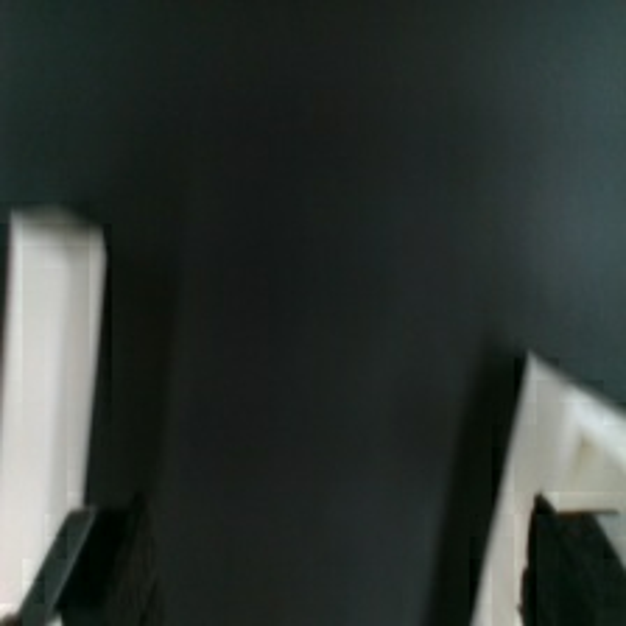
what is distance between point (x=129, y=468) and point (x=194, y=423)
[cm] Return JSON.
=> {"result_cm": 3.2}
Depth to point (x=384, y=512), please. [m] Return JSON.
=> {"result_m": 0.206}
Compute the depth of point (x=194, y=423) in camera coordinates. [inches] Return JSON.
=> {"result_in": 7.9}
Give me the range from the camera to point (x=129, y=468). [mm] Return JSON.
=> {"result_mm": 203}
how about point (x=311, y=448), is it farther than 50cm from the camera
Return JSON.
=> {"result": false}
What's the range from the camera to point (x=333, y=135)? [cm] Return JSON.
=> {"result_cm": 19.1}
